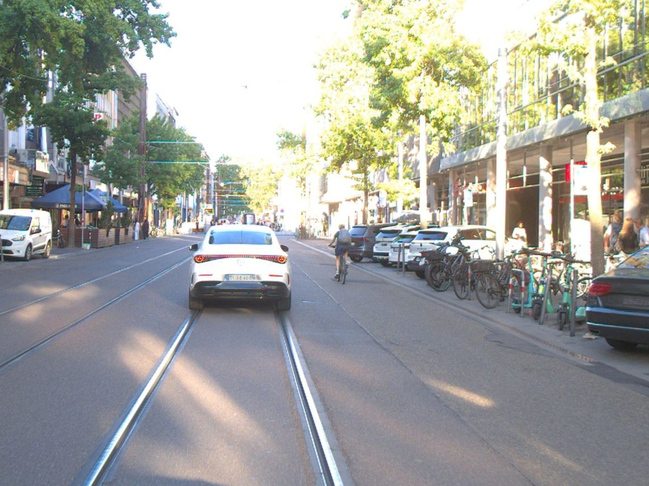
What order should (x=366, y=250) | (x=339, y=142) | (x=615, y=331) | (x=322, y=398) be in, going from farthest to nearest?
(x=339, y=142) → (x=366, y=250) → (x=615, y=331) → (x=322, y=398)

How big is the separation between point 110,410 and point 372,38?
932 inches

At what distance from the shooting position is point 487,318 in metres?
15.5

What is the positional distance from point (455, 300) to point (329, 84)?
87.5ft

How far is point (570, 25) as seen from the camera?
1365cm

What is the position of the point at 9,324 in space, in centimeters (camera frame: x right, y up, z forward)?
(-463, -115, 1208)

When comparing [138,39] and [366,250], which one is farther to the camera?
[366,250]

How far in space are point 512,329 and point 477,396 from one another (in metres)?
6.33

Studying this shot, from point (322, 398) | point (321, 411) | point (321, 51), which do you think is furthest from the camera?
point (321, 51)

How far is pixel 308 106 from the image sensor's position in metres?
44.9

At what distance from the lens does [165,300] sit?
1611 centimetres

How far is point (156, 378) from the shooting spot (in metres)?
8.15

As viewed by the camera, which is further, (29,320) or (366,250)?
(366,250)

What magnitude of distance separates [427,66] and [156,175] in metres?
46.8

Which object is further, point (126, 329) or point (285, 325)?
point (285, 325)

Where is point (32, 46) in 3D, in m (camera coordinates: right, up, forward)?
(-8.98, 5.76, 25.09)

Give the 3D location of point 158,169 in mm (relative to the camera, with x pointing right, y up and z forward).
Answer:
(-14392, 6080, 71839)

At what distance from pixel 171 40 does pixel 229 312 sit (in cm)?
1794

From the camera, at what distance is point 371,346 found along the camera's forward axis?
10826mm

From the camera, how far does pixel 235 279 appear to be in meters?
13.8

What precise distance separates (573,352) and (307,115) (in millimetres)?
33989

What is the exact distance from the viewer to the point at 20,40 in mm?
25389

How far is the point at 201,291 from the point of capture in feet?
45.2
